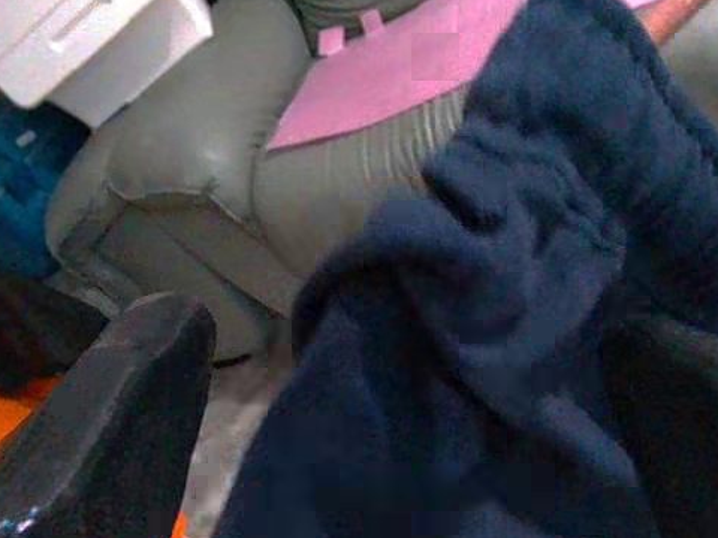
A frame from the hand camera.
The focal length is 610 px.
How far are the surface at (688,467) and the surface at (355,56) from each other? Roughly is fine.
They're about 105 cm apart.
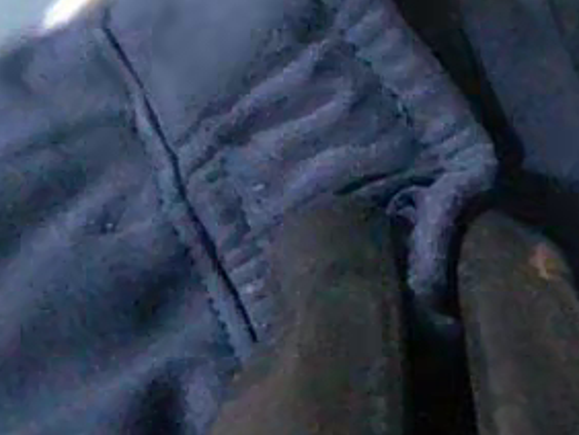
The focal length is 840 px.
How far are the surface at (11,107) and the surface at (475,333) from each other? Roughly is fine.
They're about 9 cm apart.
